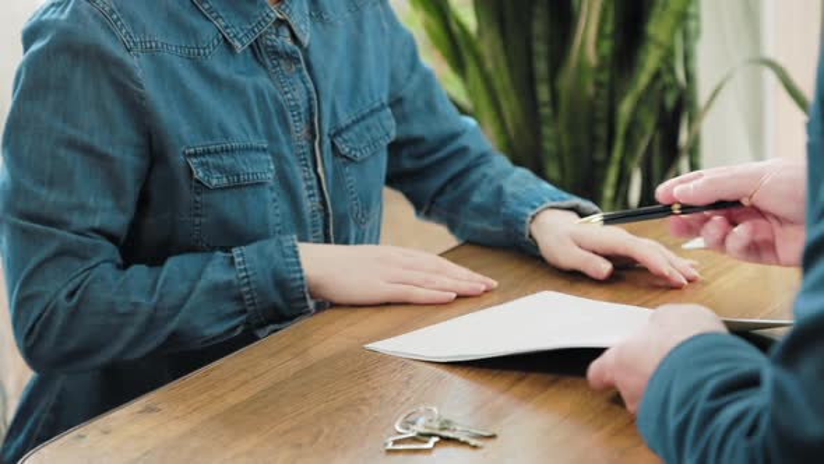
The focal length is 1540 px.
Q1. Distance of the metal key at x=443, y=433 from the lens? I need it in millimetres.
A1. 1037

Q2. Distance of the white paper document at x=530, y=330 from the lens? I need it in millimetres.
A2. 1180

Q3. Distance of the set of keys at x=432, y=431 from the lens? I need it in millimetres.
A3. 1039

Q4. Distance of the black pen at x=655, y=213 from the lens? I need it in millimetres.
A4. 1293

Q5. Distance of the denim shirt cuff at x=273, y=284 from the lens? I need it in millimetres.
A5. 1298

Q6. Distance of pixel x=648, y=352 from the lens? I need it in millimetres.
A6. 983

